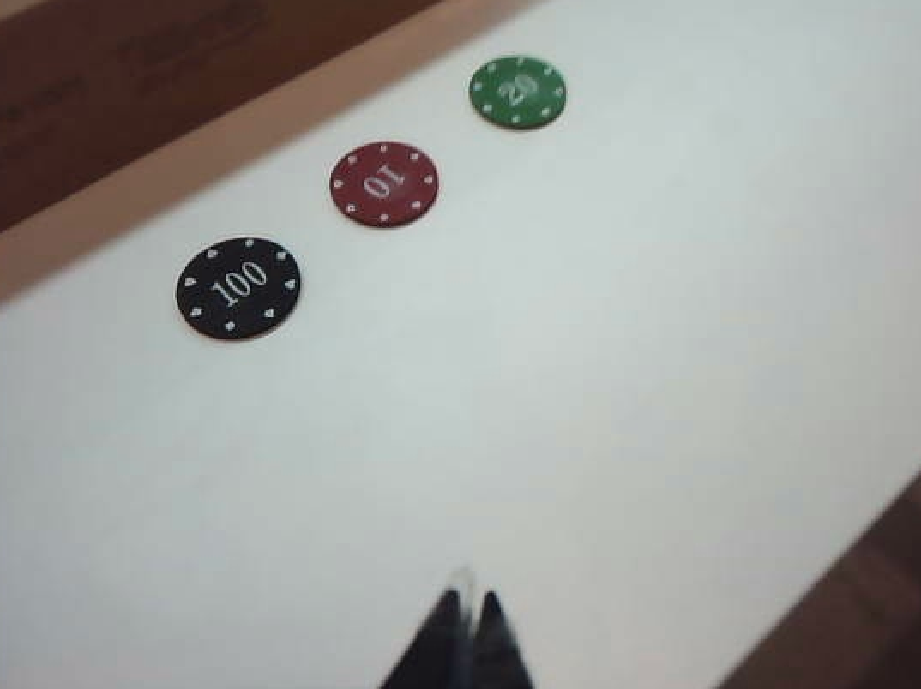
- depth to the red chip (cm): 28.0
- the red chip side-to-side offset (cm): left: 5.0
